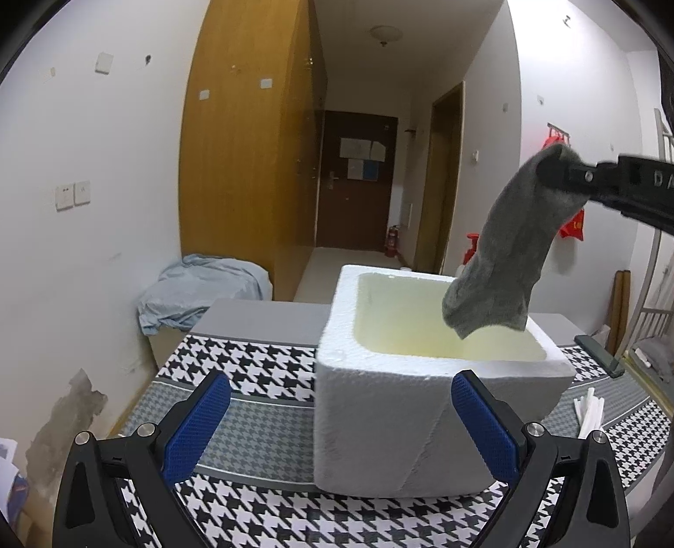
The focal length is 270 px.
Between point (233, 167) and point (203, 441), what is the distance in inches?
56.02

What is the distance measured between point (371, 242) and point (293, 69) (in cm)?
294.4

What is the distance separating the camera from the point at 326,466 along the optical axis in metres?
0.161

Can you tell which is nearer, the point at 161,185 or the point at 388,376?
the point at 388,376

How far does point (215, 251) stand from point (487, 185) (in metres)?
1.717

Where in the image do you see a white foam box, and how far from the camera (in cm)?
(382, 409), 13.4 cm

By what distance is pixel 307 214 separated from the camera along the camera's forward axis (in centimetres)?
281.9

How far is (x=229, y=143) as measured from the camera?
3.961 ft

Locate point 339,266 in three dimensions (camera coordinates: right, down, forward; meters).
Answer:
(0.026, -0.085, 3.180)

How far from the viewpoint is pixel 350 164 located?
359.3cm

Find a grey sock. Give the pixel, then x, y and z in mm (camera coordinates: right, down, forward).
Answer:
[508,261], at (122, -11, 163)

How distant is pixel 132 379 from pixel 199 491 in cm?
115.5

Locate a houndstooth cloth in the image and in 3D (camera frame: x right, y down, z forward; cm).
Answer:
(251,366), at (-12.3, 13.0, 35.3)

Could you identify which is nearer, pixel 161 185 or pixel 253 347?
pixel 253 347

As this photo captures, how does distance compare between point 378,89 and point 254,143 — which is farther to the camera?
point 378,89

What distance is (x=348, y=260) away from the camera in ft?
11.362

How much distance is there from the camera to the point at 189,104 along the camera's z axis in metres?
1.114

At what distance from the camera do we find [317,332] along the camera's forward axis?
45.9cm

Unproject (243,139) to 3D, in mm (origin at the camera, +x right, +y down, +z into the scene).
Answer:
(-478, -701, 1203)

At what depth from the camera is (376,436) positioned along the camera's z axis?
0.466ft

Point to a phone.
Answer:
[597,355]
